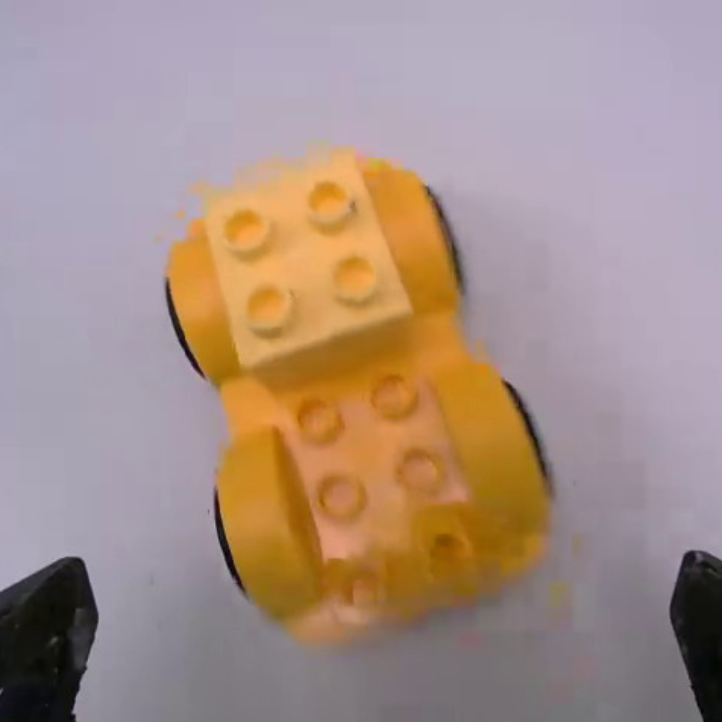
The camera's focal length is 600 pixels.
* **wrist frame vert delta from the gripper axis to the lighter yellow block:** Up by 44 mm
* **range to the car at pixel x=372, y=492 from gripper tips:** 20 mm
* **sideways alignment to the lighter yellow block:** Left by 15 mm
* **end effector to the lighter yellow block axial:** 34 mm
